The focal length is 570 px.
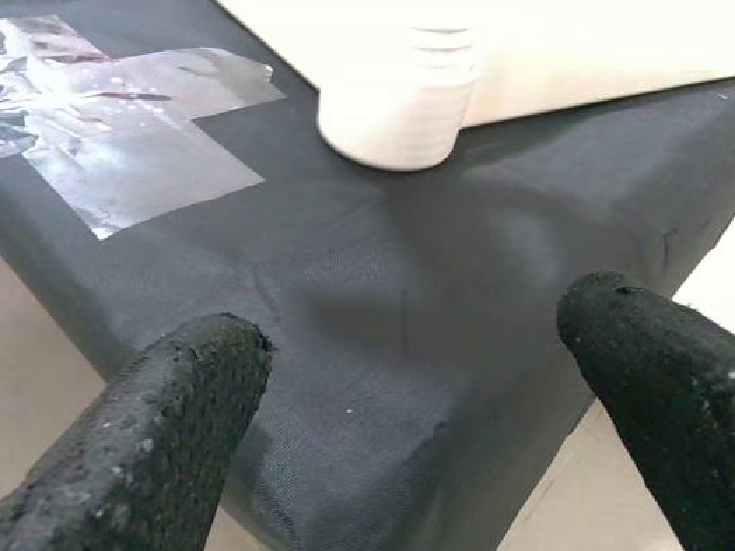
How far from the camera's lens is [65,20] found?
282mm

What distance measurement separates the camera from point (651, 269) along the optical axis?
0.23m

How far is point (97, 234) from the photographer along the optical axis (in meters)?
0.18

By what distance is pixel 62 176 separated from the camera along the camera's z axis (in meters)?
0.20

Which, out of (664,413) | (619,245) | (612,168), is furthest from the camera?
(612,168)

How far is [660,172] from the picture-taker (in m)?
0.27

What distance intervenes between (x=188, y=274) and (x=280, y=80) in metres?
0.14

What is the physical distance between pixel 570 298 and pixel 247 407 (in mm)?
61

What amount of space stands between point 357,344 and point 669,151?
213mm

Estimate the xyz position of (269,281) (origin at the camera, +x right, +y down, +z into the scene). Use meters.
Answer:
(-0.031, 0.002, 0.178)

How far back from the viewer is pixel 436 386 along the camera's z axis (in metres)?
0.16

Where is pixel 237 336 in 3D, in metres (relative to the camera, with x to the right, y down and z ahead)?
(-0.021, 0.010, 0.094)

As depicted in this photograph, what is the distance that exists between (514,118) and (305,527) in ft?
0.75

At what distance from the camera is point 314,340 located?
0.16 meters

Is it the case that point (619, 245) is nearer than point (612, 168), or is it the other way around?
point (619, 245)

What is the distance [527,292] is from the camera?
196 mm

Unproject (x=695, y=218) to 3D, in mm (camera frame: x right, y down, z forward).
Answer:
(156, -27, 260)

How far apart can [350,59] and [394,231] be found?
0.07m

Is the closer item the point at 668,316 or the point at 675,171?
the point at 668,316

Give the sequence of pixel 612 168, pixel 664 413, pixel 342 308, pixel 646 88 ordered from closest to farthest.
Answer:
pixel 664 413, pixel 342 308, pixel 612 168, pixel 646 88

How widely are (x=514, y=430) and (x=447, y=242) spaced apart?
0.240ft

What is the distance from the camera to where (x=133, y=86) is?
0.818 feet

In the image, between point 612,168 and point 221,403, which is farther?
point 612,168
